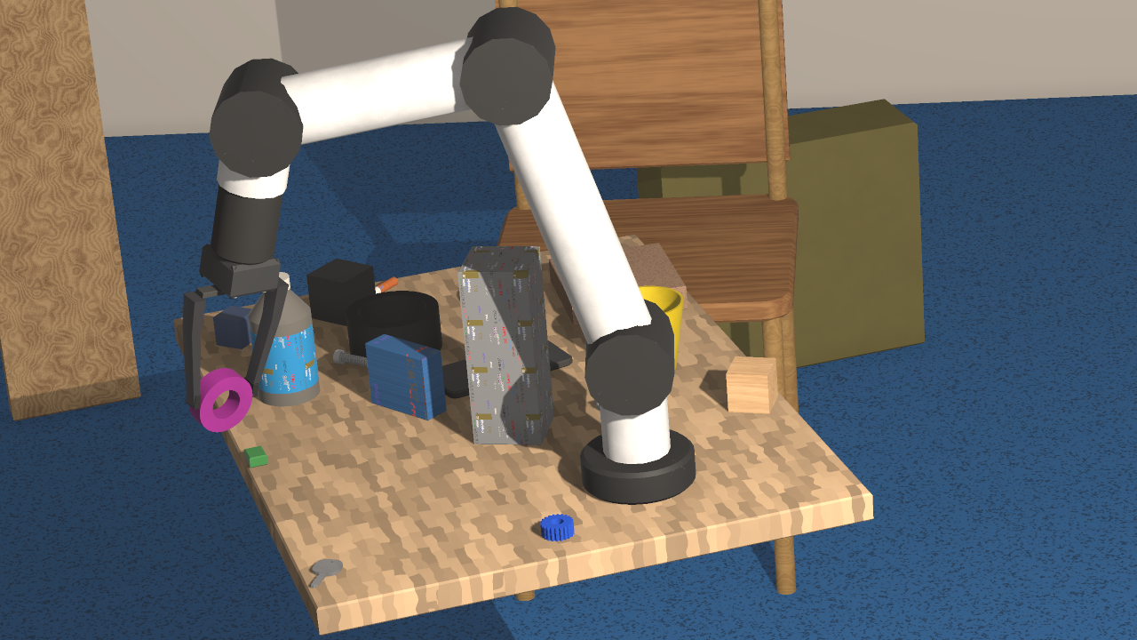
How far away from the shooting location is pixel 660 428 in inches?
124.15

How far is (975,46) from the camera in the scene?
250.89 inches

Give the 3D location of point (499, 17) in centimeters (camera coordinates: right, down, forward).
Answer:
(-6.5, -28.8, 302.8)

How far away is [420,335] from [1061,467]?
167.9 cm

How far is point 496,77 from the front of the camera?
2.983 m

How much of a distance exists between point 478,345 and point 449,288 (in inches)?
17.55

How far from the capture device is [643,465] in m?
3.152

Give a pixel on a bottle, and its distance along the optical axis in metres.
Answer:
[288,354], 3.407 metres

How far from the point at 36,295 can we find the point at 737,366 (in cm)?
220.8

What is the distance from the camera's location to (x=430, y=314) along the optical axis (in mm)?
3509

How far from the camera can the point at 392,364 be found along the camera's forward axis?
11.071ft

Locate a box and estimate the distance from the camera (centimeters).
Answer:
[406,377], 336.6 centimeters

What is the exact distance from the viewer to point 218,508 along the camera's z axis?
196.08 inches

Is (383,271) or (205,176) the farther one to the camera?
(205,176)

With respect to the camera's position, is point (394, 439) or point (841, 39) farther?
point (841, 39)

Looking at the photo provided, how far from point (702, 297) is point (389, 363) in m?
1.122

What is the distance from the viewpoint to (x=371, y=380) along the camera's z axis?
11.174ft

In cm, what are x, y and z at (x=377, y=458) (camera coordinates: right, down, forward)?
(-19.7, 14.3, 329.4)

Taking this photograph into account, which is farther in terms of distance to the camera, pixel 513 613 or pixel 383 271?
pixel 383 271
